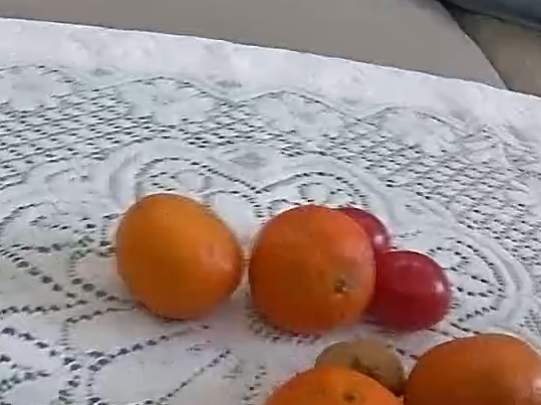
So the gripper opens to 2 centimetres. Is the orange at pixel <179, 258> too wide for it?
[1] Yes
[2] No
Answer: [1]
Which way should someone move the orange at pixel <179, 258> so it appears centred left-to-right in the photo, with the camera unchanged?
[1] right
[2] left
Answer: [1]
